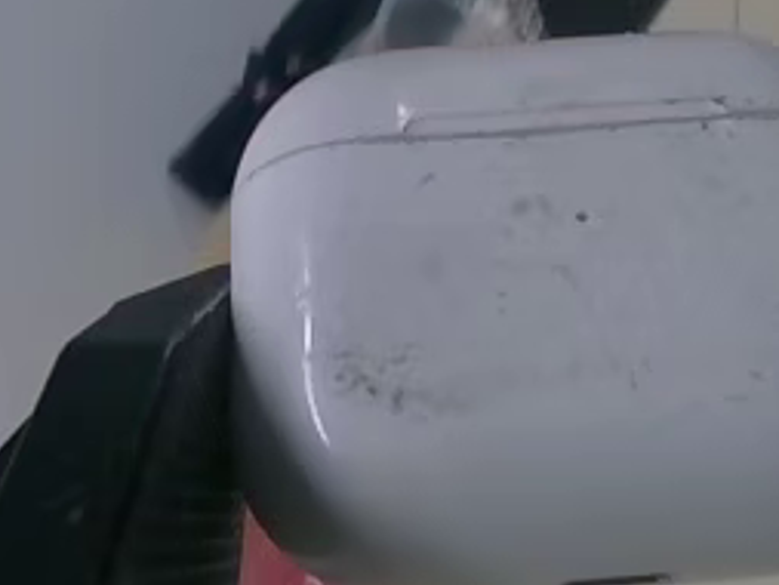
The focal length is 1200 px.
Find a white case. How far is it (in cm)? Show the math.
Pixel: (583, 309)
Edges: (566, 41), (603, 581)
Apparent span = √((603 - 566)² + (581 - 41)²) = 541 px
Physical span ≈ 4.1 cm
Depth = focal length · physical span / apparent span = 1200 · 4.1 / 541 = 9.1 cm
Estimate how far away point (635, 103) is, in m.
0.091
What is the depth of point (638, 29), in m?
0.131
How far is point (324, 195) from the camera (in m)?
0.088
